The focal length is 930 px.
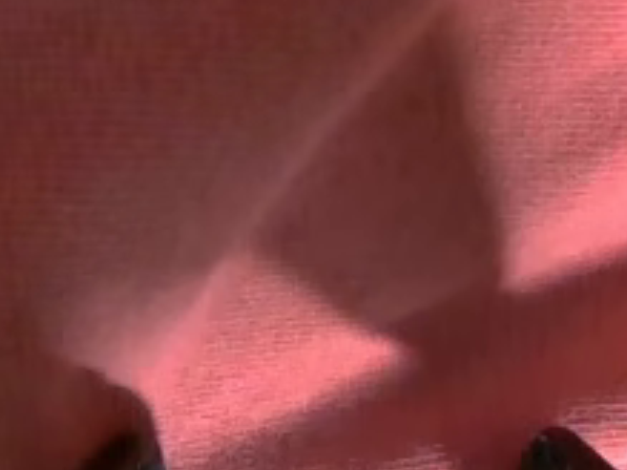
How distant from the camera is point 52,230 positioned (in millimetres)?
84

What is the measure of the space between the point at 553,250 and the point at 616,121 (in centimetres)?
1.6

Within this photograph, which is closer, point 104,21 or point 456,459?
point 104,21

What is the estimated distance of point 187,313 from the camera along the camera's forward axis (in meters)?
0.092

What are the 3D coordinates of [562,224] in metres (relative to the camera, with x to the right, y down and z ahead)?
(0.027, -0.001, 0.099)

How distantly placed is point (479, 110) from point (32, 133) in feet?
0.135

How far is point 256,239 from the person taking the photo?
9.0 centimetres

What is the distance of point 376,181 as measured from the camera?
0.090 meters

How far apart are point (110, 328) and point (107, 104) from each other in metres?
0.023

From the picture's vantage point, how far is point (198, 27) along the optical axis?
0.078 meters

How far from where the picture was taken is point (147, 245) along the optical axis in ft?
0.287

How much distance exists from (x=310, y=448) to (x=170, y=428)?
16 mm

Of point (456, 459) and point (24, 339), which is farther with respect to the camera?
point (456, 459)

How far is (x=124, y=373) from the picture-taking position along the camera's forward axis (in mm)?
94

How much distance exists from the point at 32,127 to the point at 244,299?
0.088ft

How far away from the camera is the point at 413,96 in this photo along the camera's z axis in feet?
0.284

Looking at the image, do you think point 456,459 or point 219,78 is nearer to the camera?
point 219,78

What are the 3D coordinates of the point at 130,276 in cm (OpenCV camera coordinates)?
(-1.7, 0.4, 8.8)

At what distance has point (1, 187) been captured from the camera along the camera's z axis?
3.20 inches

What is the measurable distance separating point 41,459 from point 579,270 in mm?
60

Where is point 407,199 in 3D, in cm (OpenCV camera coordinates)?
(0.9, -0.4, 9.2)
